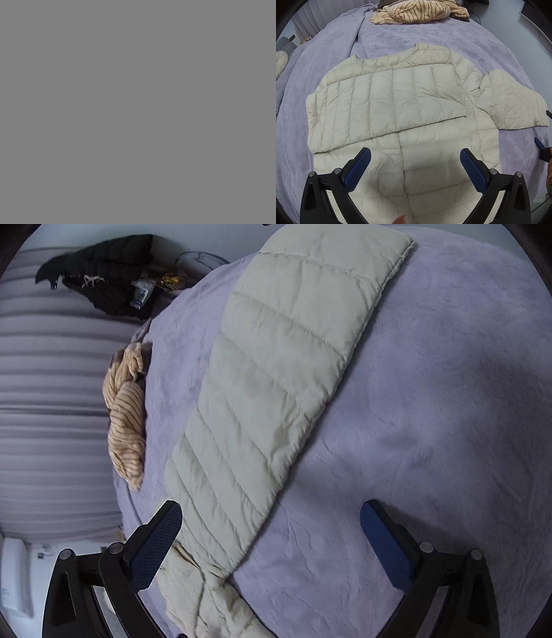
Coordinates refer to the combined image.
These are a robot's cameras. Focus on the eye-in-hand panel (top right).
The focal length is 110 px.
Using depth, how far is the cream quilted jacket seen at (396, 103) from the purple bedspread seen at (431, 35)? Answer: 291 mm
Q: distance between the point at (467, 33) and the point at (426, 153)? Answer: 484 mm
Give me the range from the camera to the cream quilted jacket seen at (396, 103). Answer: 184 mm
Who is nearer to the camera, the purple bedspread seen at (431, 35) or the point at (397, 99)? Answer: the point at (397, 99)
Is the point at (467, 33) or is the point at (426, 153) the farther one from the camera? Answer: the point at (467, 33)
